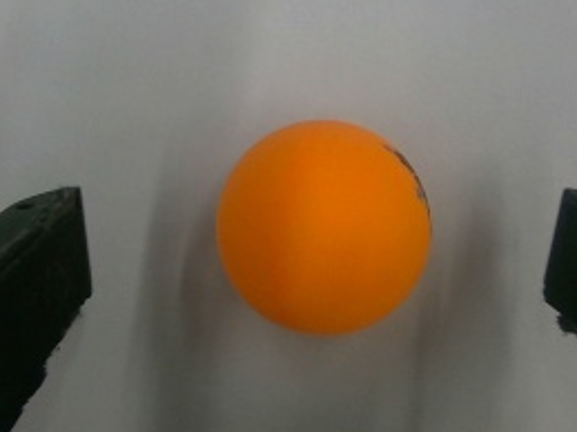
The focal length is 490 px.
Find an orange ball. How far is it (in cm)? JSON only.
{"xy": [324, 214], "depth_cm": 8.0}
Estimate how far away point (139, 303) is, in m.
0.12
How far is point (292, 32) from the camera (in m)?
0.12
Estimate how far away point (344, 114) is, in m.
0.12
